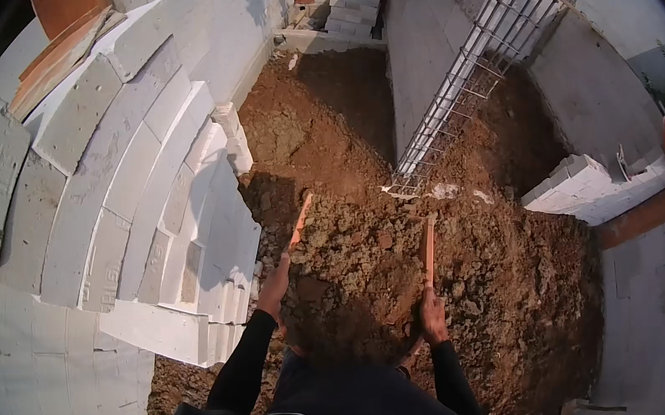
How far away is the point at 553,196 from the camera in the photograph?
1.28m

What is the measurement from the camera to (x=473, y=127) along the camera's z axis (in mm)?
1837

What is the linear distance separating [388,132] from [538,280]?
151.1 centimetres

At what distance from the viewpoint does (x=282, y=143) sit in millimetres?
1754

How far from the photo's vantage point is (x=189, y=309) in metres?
0.66

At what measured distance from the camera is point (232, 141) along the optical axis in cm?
127.3

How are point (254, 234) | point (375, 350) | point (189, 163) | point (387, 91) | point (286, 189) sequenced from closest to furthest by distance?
point (375, 350) < point (189, 163) < point (254, 234) < point (286, 189) < point (387, 91)

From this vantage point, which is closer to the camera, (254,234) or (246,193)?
(254,234)

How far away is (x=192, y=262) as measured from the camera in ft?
2.31

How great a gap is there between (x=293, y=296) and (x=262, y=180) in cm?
111.1

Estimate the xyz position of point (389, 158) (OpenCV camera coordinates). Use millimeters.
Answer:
(387, -343, 1722)

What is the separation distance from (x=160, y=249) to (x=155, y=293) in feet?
0.38

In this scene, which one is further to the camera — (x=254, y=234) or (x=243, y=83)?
(x=243, y=83)

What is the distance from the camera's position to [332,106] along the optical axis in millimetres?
1843

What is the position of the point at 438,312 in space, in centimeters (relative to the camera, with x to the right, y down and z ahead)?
(23.3, 22.8, 49.3)

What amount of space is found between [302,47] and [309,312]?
247.4 cm

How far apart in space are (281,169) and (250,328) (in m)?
1.27

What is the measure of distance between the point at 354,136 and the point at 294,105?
585mm

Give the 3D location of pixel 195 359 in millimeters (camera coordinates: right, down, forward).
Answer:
(-496, 524, 694)

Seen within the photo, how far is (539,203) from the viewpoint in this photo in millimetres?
1364

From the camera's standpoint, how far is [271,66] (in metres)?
2.18

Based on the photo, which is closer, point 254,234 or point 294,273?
point 294,273

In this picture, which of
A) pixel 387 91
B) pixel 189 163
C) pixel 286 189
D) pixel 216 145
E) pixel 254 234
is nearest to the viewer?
pixel 189 163
